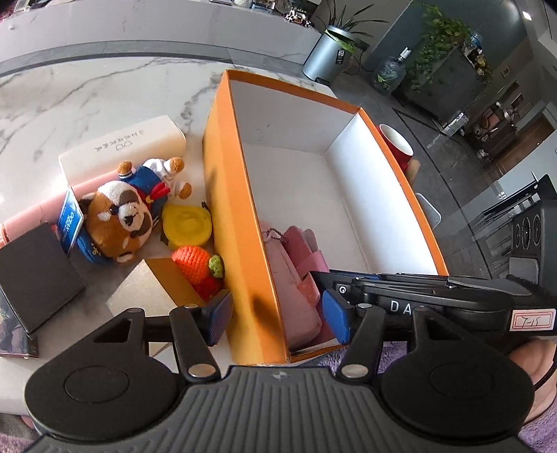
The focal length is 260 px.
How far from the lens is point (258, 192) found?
0.312 m

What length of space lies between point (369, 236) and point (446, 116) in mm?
3169

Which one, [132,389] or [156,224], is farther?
[156,224]

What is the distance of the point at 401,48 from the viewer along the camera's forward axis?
1.729 m

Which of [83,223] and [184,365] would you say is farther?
[83,223]

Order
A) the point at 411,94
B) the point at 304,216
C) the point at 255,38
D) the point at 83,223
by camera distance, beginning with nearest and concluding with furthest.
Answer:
the point at 83,223, the point at 304,216, the point at 255,38, the point at 411,94

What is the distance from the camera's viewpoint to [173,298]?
0.160 m

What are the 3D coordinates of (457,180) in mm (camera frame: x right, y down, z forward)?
(1691, -512, 2005)

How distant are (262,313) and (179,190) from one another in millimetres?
148

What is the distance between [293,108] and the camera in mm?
301

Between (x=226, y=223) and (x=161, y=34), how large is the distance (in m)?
1.575

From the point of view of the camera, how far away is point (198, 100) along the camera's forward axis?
0.365 metres

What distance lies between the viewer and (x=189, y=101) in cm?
35.6

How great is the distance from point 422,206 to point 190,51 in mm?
1497

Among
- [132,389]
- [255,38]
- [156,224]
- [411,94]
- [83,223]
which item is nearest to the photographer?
[132,389]

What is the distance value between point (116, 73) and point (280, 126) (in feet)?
1.046

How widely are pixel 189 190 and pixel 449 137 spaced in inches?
142.26

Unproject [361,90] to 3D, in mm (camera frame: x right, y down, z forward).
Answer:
(686, -1196, 1854)

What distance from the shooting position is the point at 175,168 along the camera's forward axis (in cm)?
21.8

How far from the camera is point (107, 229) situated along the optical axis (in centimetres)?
17.2

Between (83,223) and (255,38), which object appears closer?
(83,223)

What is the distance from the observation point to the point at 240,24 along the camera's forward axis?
118.2 cm

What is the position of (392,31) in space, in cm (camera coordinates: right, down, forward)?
(96.4, -173.2, 155.9)
